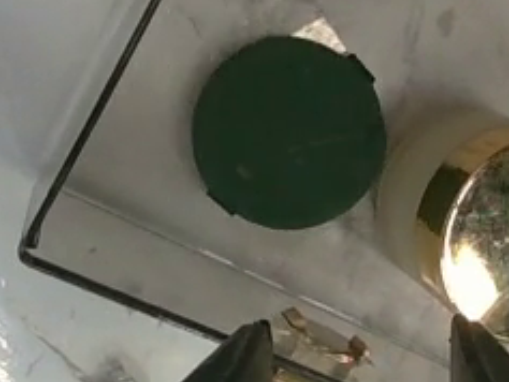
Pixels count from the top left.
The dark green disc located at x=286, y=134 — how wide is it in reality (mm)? approximately 53 millimetres
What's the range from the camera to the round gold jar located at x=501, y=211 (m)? approximately 0.211 metres
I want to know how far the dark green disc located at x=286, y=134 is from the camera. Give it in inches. approximately 8.9 inches
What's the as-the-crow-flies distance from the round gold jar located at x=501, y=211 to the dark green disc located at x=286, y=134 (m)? approximately 0.061 metres
